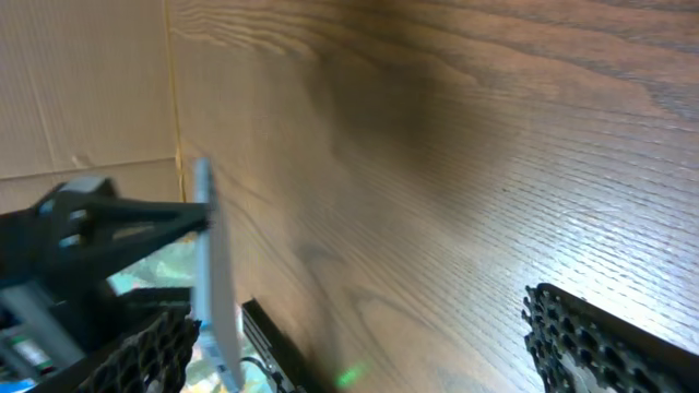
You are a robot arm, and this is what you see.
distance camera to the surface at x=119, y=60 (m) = 0.634
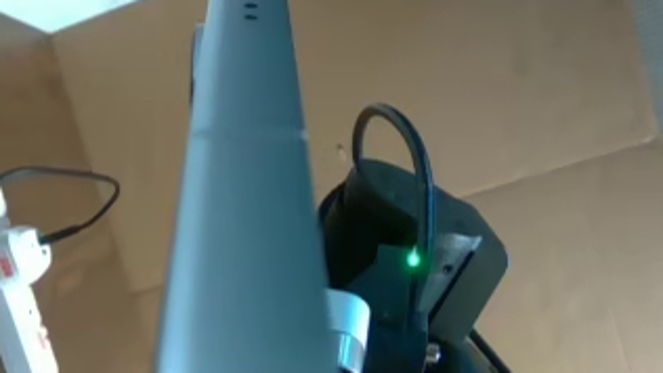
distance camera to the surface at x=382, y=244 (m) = 0.259
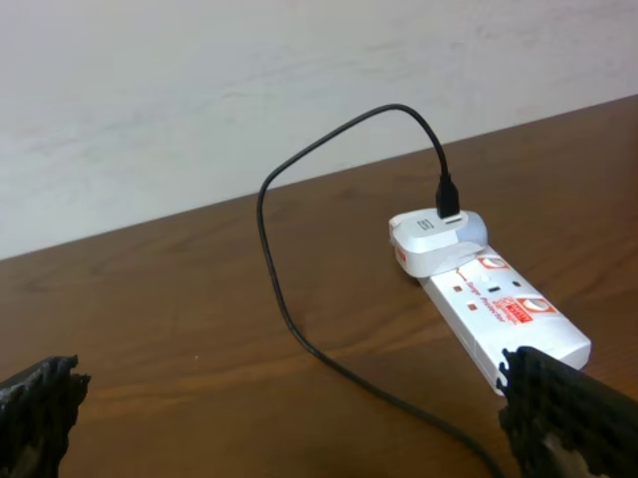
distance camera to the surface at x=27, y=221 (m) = 0.574
